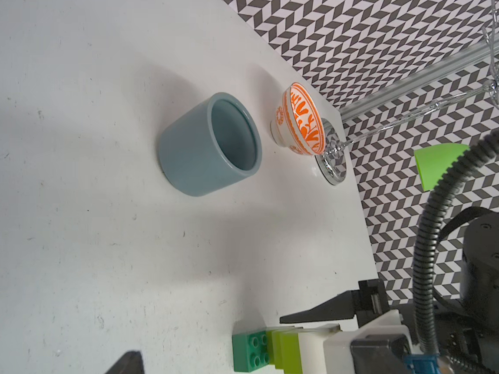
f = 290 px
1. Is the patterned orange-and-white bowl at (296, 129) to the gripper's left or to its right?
Right.
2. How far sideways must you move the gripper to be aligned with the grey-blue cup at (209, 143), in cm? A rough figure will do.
Left by 3 cm.
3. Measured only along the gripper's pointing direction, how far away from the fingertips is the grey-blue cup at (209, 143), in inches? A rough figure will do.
7 in.
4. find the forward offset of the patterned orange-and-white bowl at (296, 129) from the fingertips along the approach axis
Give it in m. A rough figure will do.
0.37 m.
